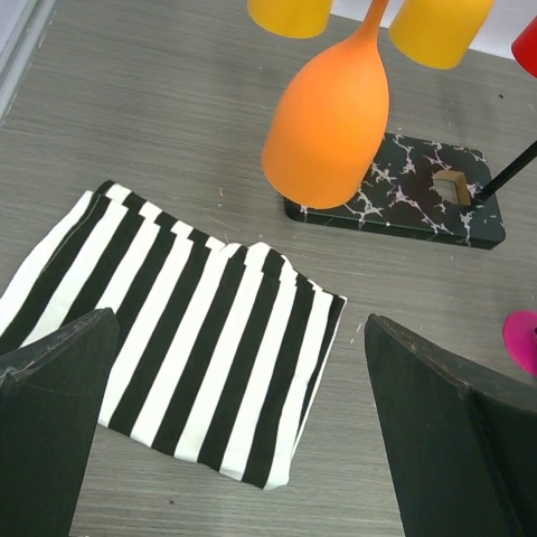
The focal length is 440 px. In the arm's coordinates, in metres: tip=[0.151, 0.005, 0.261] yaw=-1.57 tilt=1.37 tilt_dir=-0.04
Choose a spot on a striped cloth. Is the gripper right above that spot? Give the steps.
Striped cloth: pixel (227, 332)
Going straight down, the gripper lands at: (192, 424)
Error right in the picture ≈ 0.027 m
Error up in the picture ≈ 0.082 m
Picture right, in the arm's axes = (cos(yaw), sin(yaw)) = (cos(-1.57), sin(-1.57)) = (0.001, -1.000)
Picture up, in the arm's axes = (-sin(yaw), cos(yaw)) = (1.000, 0.001)
Move = error right · picture right + error up · picture up = 0.027 · (0.001, -1.000) + 0.082 · (1.000, 0.001) = (0.082, -0.027) m
New position = tip + move = (0.151, 0.005) + (0.082, -0.027) = (0.233, -0.022) m
Length of the move = √(0.082² + (-0.027)²) = 0.086 m
Lined up (within 0.02 m)? 0.086 ≥ 0.02, so no
